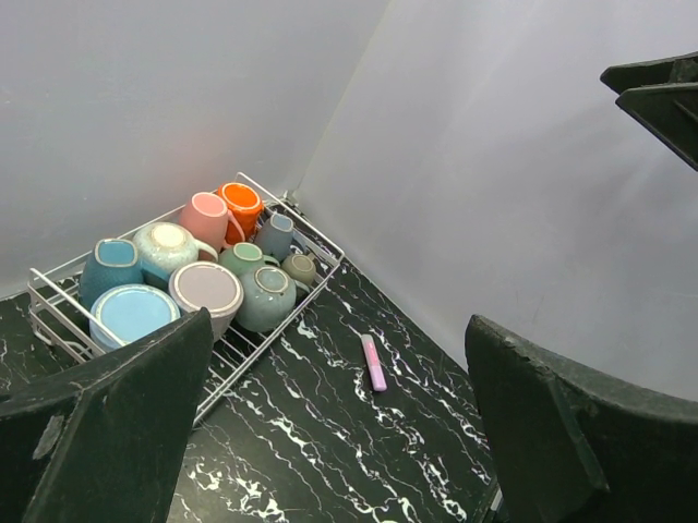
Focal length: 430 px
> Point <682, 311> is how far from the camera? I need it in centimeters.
roughly 66.0 cm
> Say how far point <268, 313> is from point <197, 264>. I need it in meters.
roughly 0.125 m
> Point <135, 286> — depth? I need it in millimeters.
roughly 549 mm
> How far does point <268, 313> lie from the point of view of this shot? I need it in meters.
roughly 0.641 m
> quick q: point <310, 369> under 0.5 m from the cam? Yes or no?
no
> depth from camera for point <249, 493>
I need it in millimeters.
roughly 563 mm
